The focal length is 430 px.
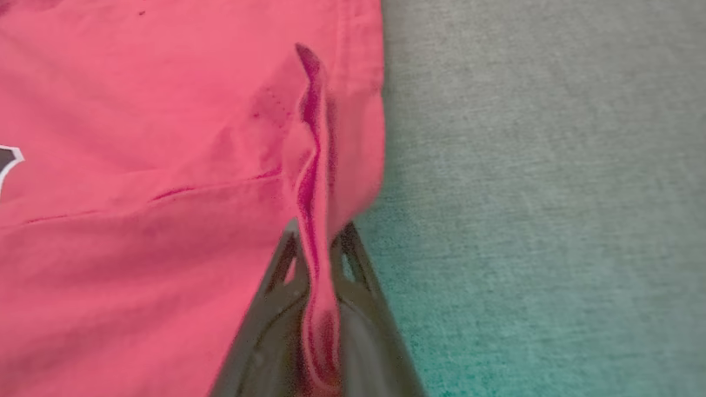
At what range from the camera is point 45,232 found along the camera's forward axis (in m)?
0.126

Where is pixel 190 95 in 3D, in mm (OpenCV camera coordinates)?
(-63, -41, 162)

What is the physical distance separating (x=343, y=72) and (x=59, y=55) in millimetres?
142

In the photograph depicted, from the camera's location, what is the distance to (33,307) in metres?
0.122

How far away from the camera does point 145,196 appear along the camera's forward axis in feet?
0.407

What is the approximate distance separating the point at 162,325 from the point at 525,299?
101mm

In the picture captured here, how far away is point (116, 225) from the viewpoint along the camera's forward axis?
0.401 ft

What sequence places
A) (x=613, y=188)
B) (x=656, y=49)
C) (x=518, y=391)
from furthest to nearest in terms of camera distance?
(x=656, y=49) → (x=613, y=188) → (x=518, y=391)

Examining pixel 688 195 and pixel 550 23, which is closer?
pixel 688 195

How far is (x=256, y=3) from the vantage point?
183mm

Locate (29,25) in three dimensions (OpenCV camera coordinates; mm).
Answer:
(-167, -90, 204)

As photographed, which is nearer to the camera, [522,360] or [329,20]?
[522,360]

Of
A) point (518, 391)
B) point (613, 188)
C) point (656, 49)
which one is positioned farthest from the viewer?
point (656, 49)

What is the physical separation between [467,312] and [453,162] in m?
0.047

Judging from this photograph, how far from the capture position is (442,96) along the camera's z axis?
153 mm

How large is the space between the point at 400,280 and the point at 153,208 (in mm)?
75

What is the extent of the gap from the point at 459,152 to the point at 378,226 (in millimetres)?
36

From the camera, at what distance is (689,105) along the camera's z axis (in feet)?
0.472

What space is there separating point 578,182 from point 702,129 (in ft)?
0.145

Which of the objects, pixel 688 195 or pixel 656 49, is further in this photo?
pixel 656 49

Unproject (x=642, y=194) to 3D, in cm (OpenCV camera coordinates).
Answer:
(8.4, -0.1, 13.1)

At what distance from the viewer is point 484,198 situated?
134 millimetres

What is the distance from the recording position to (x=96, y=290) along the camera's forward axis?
123 millimetres
